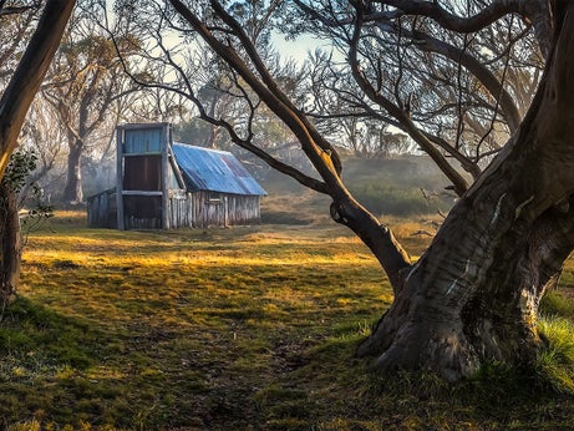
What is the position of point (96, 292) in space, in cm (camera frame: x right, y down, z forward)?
(-302, 121, 1179)

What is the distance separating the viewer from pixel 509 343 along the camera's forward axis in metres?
7.05

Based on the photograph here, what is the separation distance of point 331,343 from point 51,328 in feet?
10.5

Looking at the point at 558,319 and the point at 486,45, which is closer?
the point at 558,319

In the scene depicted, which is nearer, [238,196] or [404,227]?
[404,227]

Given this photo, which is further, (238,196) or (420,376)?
(238,196)

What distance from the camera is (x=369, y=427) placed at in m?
5.94

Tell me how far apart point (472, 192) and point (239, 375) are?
9.41 feet

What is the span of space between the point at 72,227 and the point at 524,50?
55.6ft

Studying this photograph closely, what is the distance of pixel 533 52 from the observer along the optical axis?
67.0ft

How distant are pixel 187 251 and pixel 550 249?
13707 millimetres

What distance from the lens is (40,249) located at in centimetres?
1819

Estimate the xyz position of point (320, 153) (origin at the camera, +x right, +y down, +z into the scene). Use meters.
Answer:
(0.36, -0.70, 8.66)

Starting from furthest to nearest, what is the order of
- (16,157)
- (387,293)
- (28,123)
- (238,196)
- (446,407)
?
(28,123) > (238,196) > (387,293) > (16,157) > (446,407)

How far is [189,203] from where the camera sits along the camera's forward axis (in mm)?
29602

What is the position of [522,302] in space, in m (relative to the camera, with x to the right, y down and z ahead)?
(2.11, 0.78, 7.09)

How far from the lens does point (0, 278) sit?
8823mm

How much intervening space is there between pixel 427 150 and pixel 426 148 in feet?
0.28

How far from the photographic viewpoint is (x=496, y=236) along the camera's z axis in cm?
686

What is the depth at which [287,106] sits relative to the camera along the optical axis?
28.8ft

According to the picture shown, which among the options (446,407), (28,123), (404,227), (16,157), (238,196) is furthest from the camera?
(28,123)

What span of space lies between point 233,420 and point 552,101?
3627 millimetres

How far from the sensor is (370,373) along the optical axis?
22.8ft
